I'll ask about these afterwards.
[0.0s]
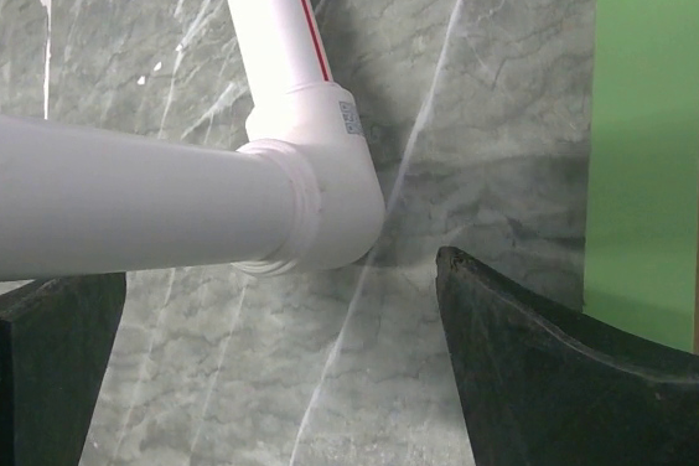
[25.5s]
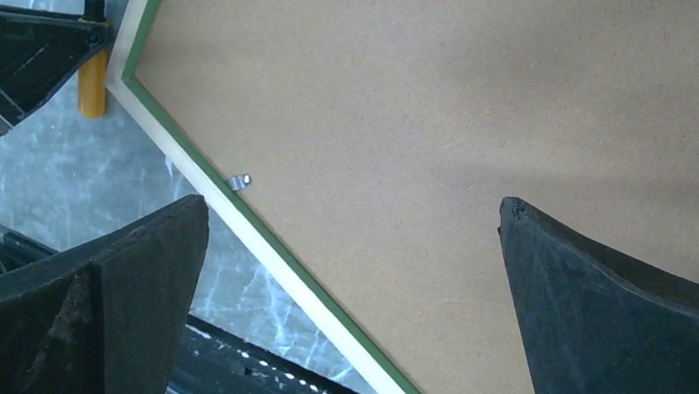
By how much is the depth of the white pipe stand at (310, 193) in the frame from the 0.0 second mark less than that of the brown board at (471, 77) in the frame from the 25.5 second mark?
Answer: 3.2 inches.
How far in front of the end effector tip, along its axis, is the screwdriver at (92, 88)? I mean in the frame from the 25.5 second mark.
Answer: 6.7 inches.
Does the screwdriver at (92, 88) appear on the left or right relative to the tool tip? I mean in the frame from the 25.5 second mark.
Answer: Left.
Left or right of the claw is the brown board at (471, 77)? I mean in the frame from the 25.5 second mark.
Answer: Right.
